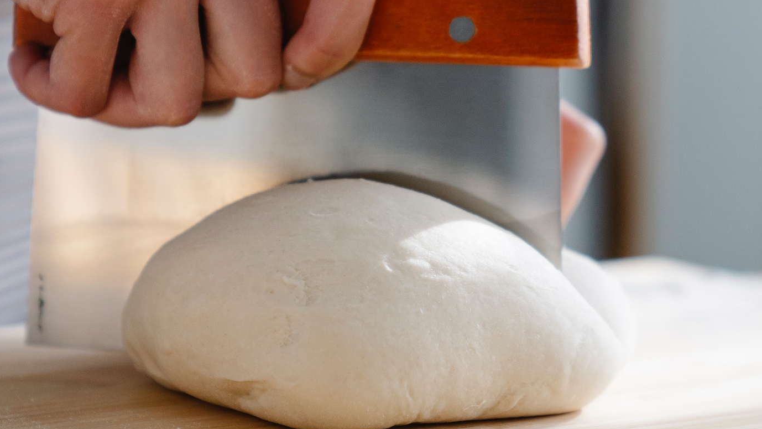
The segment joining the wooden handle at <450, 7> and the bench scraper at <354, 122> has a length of 1.7 in.
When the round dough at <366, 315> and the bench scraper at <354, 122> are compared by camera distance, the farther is the bench scraper.
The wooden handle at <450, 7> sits 14.1 in from the camera.
